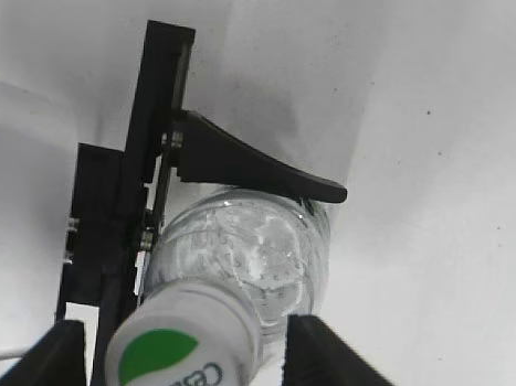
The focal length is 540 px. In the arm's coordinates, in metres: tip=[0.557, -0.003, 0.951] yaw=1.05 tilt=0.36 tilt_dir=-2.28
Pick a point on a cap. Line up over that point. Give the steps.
Cap: pixel (179, 370)
Spot straight below the gripper: (188, 354)
Offset right in the picture ≈ -0.002 m
Offset up in the picture ≈ -0.005 m
Picture right, in the arm's axes = (cos(yaw), sin(yaw)) = (cos(1.05), sin(1.05)) = (0.498, 0.867)
Picture up, in the arm's axes = (-sin(yaw), cos(yaw)) = (-0.867, 0.498)
Move = offset right × picture right + offset up × picture up = -0.002 × (0.498, 0.867) + (-0.005) × (-0.867, 0.498) = (0.003, -0.004) m
Goal = tip + move = (0.557, -0.003) + (0.003, -0.004) = (0.560, -0.007) m
Distance to move = √(0.003² + (-0.004)²) = 0.005 m
Lined up before the move (within 0.02 m)? 0.005 < 0.02, so yes
